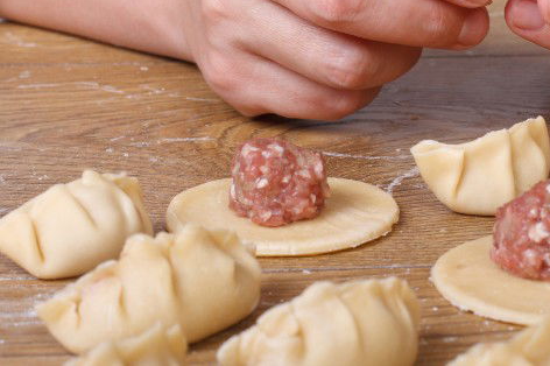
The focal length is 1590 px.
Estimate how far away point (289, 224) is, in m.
0.485
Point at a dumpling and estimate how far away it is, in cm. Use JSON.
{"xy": [159, 290], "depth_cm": 42.6}
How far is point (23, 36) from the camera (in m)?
0.684
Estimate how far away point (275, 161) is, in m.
0.485
